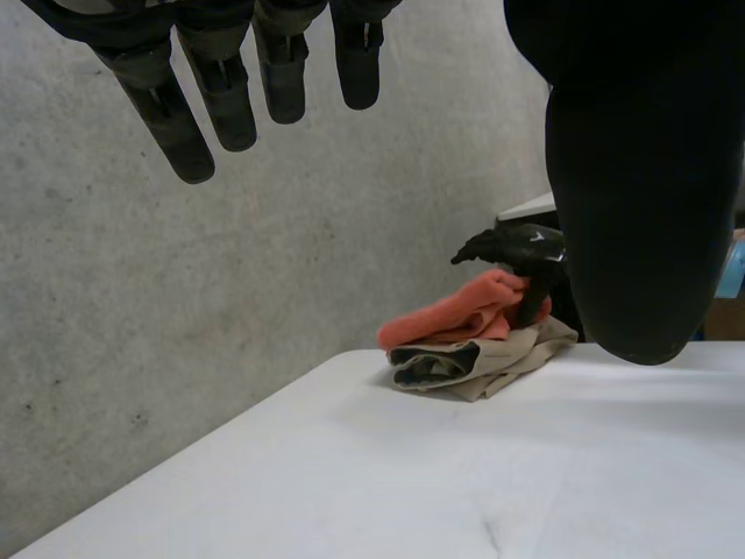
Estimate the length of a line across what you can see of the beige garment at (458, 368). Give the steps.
True size ≈ 23.9 cm
Opposite edges: (395, 381), (558, 350)
Size in pixels = √((558 - 395)² + (381 - 350)²) = 166 px
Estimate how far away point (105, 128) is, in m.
0.651
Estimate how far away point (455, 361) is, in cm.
59.9
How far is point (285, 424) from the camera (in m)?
0.681
